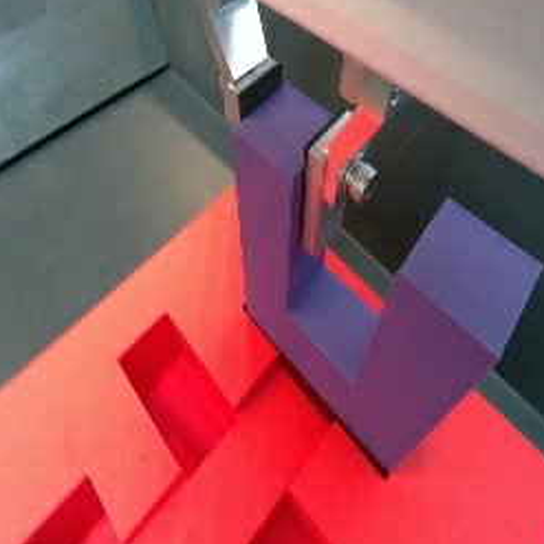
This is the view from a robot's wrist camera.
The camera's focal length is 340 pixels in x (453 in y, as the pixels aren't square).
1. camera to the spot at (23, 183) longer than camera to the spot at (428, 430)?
yep
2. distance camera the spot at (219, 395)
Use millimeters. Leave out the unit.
199
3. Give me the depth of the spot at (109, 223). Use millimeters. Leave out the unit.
305
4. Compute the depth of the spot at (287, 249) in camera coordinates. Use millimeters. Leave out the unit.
148
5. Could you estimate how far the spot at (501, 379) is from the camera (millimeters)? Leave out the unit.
244
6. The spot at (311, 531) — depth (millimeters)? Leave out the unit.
178
